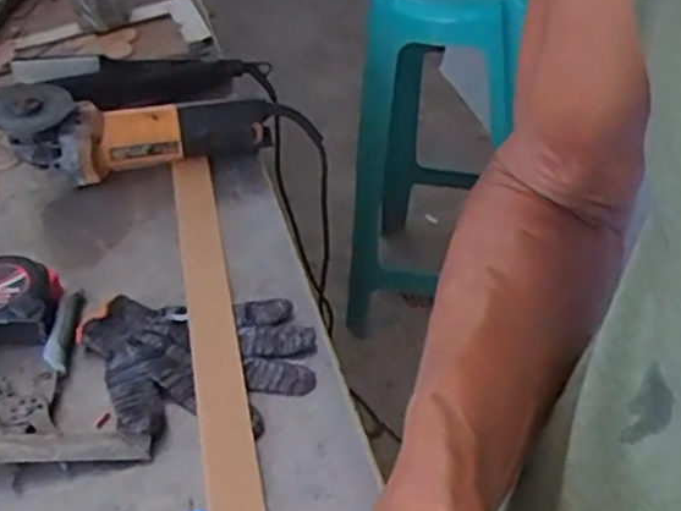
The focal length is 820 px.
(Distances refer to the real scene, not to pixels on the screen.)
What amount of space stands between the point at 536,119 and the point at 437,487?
17.4 cm

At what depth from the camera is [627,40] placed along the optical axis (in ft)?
0.975

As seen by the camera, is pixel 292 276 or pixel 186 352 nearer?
pixel 186 352

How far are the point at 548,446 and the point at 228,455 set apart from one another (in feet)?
1.065

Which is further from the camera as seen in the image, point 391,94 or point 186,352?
point 391,94

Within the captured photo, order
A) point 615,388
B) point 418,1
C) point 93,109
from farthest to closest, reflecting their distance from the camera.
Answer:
point 418,1, point 93,109, point 615,388

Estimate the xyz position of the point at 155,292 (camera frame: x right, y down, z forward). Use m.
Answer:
(-0.167, 0.034, 0.730)

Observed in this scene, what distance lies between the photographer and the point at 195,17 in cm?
109.9

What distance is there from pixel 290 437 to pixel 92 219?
0.349 meters

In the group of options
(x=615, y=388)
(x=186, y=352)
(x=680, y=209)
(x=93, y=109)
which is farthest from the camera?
(x=93, y=109)

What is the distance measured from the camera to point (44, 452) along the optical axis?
58.3 cm

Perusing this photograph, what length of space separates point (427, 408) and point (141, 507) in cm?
34.0

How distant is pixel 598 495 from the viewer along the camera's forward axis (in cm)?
27.6

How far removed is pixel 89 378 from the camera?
2.160 ft

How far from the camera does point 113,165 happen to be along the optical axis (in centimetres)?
86.1

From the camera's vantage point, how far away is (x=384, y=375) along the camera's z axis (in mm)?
1711

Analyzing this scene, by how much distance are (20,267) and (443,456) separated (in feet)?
1.748

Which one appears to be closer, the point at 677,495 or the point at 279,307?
the point at 677,495

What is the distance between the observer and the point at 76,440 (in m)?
0.595

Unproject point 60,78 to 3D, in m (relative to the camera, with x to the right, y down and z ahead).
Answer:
(-0.321, -0.202, 0.935)

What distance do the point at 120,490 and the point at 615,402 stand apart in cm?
39.8

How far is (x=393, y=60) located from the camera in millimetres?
1389

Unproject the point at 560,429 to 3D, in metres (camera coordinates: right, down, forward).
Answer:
(0.088, 0.070, 0.326)
